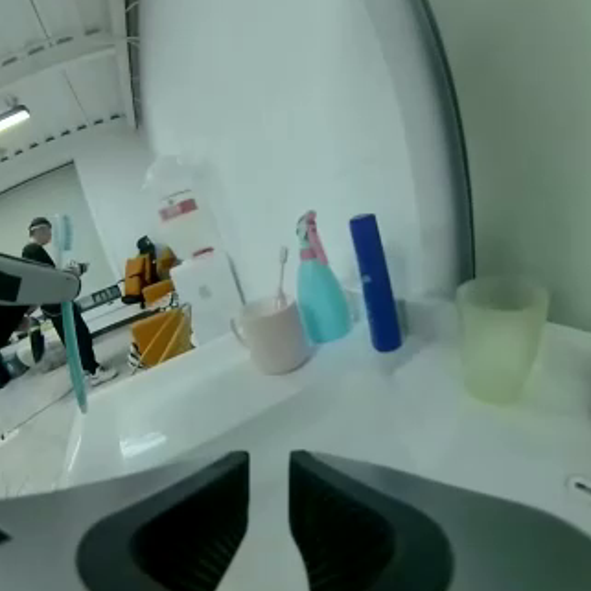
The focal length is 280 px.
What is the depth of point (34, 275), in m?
0.176
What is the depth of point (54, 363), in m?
2.863
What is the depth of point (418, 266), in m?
0.348
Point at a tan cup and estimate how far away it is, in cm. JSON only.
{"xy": [267, 328], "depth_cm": 35.8}
